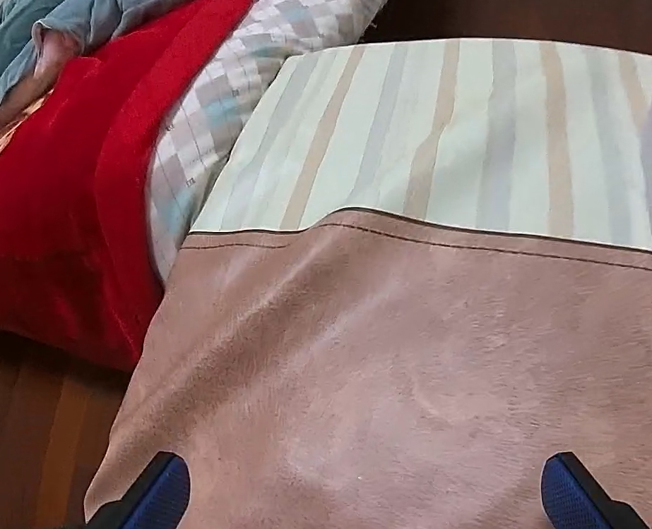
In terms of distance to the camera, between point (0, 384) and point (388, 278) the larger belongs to point (0, 384).
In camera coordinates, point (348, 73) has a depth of 13.1 inches.
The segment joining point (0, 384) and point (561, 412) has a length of 53.3 inches.
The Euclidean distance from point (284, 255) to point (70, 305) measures 12.4 inches.
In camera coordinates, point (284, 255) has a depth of 9.4 inches.
